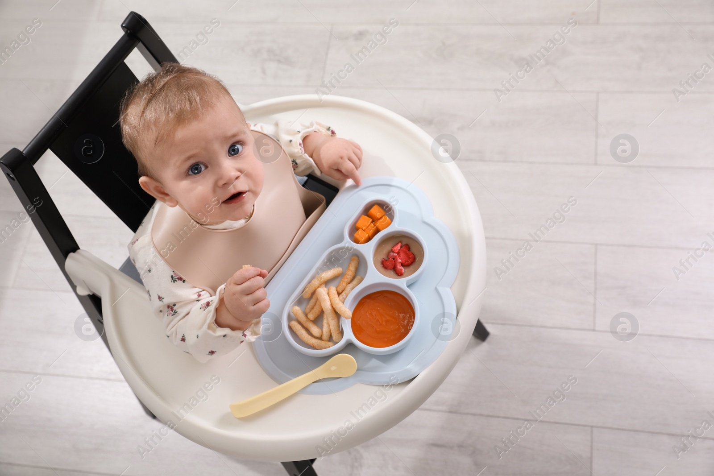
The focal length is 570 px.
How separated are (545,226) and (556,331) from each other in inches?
10.8

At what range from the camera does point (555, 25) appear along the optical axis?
1698mm

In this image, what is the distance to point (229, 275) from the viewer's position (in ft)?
2.76

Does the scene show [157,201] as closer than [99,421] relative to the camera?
Yes

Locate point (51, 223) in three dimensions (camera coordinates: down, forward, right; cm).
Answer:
(-2, 80, -43)

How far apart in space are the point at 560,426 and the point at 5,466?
1290 mm

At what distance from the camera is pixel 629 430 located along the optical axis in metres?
1.25

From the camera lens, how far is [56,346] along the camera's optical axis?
1444 millimetres

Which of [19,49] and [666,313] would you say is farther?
[19,49]

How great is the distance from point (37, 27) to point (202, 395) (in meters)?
1.73

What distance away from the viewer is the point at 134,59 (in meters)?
1.87

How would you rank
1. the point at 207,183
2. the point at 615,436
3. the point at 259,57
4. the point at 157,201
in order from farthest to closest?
the point at 259,57, the point at 615,436, the point at 157,201, the point at 207,183

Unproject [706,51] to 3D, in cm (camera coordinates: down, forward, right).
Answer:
(-53, 161, 99)

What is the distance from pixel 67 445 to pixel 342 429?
0.95 metres

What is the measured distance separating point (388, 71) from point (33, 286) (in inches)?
45.7

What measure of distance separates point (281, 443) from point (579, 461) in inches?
31.4

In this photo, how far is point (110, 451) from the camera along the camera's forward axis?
133cm

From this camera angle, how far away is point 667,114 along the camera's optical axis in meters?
1.55

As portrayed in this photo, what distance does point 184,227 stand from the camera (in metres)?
0.81

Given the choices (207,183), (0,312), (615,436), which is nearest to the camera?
(207,183)

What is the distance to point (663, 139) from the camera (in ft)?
4.99

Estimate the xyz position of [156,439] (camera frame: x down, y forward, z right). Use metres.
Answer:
(0.47, 1.33, -0.47)
